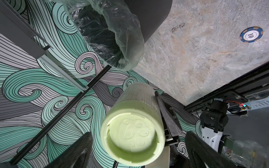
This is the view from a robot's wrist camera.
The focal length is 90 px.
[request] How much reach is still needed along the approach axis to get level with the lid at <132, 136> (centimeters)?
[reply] 1.7 cm
